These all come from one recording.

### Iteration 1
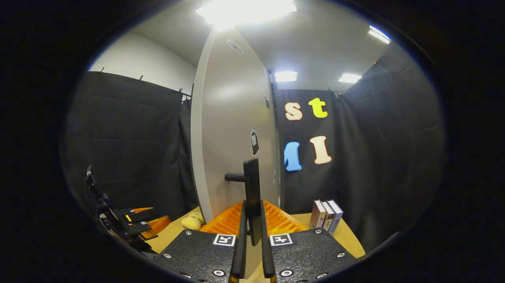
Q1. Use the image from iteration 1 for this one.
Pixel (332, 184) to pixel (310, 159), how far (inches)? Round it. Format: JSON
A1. {"result_in": 11}


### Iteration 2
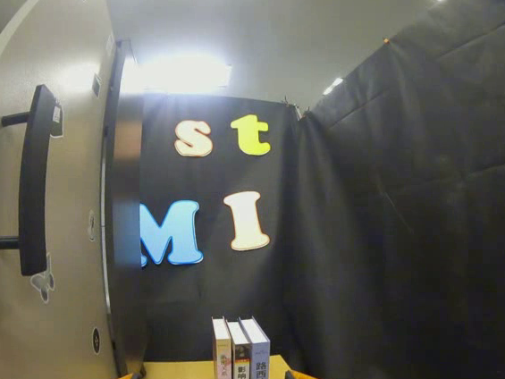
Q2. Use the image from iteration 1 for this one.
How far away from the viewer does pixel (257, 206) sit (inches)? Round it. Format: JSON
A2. {"result_in": 5}

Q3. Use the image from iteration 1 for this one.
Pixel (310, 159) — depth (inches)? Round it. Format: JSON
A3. {"result_in": 33}

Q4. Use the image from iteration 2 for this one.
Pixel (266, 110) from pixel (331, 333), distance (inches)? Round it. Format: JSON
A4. {"result_in": 40}

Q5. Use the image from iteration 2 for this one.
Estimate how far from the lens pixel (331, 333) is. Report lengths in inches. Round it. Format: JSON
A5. {"result_in": 29}

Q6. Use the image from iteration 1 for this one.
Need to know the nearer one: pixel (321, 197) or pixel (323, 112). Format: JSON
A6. {"result": "pixel (321, 197)"}

